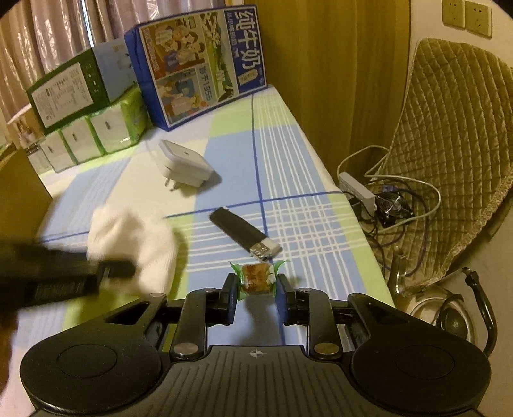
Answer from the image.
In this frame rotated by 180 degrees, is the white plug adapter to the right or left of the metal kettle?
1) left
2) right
2)
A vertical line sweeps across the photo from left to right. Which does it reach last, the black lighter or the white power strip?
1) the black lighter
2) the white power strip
2)
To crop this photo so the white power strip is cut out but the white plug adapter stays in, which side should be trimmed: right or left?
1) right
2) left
1)
